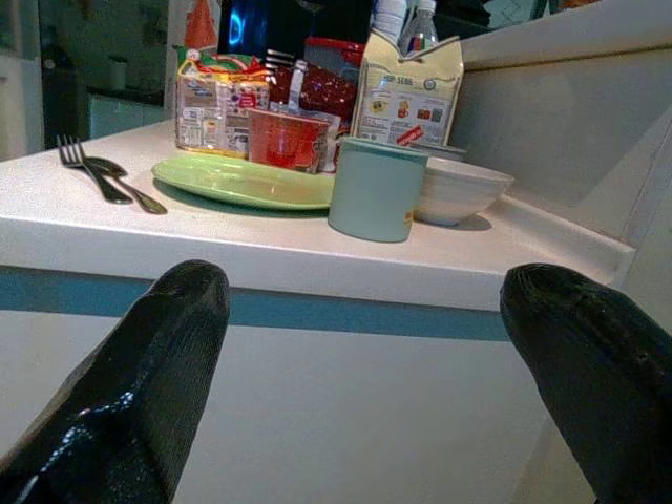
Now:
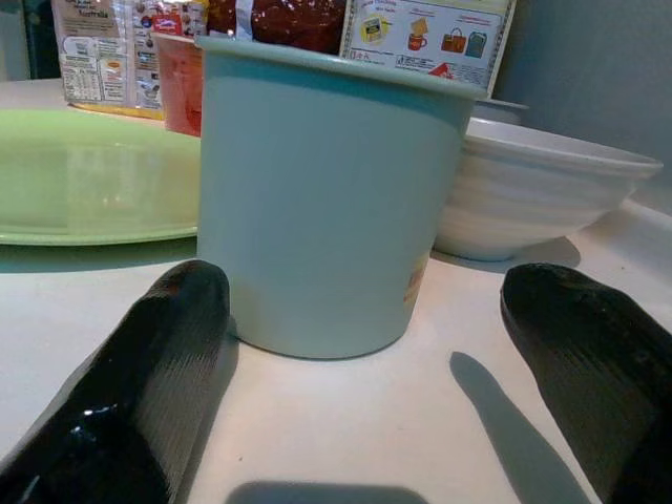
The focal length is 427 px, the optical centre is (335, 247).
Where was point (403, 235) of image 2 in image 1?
[411, 199]
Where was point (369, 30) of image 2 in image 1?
[374, 107]
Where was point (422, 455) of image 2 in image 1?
[420, 257]
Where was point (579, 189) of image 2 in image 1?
[476, 189]
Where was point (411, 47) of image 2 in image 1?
[399, 116]
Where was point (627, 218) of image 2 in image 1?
[513, 208]
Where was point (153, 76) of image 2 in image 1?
[236, 130]
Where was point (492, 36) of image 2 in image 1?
[446, 110]
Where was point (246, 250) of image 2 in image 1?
[363, 203]
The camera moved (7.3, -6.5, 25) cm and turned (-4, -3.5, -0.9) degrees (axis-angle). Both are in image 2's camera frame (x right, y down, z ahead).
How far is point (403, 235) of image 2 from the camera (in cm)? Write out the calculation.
Match in image 1: (411, 199)
Lens distortion: small
With the camera's turn undone = (411, 199) rotated by (4, 3.5, 0.9) degrees = (440, 169)
Parallax in y = 169 − 235 = -66 px
Pixels from centre = 169 − 247 = -78 px
Depth = (focal length × move down − pixels from centre × move ahead) ÷ parallax = (427 × (-6.5) − (-78) × 25) ÷ (-66) = (-2775.5 − (-1950)) ÷ (-66) = -825.5 ÷ (-66) = 12.5 cm
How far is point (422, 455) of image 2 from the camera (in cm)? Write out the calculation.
Match in image 1: (420, 257)
Lens distortion: small
With the camera's turn undone = (420, 257) rotated by (4, 3.5, 0.9) degrees = (448, 229)
Parallax in y = 229 − 455 = -226 px
Pixels from centre = 229 − 247 = -18 px
Depth = (focal length × move down − pixels from centre × move ahead) ÷ parallax = (427 × (-6.5) − (-18) × 25) ÷ (-226) = (-2775.5 − (-450)) ÷ (-226) = -2325.5 ÷ (-226) = 10.3 cm
